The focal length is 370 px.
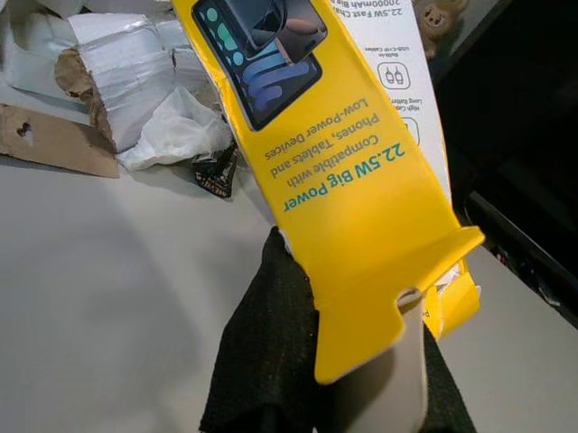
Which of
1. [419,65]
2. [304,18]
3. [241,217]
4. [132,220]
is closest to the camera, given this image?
[304,18]

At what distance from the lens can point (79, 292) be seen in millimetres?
177

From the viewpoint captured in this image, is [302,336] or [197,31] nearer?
[302,336]

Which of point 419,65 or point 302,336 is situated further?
point 419,65

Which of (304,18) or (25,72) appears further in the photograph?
(25,72)

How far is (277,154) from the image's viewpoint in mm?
89

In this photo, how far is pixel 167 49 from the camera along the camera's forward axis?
0.845ft

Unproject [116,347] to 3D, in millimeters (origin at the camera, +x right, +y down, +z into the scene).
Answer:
(-80, 63, 168)

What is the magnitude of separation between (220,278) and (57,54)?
20.7 centimetres

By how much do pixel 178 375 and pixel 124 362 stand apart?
2.6cm

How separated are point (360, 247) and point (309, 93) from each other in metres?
0.039

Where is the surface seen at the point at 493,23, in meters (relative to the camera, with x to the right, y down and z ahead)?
(0.521, -0.480, 0.919)

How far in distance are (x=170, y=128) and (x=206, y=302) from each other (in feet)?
0.422

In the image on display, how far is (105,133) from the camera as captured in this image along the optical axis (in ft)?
0.835

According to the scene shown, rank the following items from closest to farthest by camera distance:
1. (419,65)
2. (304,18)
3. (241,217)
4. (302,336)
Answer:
(302,336)
(304,18)
(419,65)
(241,217)

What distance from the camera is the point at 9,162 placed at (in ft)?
0.679

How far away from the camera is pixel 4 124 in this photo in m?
0.222

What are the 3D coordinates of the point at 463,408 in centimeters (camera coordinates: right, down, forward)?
(2.9, 3.3, 6.1)

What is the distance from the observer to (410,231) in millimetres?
78

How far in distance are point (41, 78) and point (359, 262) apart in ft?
0.932

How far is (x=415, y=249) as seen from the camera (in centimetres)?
7.7

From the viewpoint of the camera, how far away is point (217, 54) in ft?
0.313
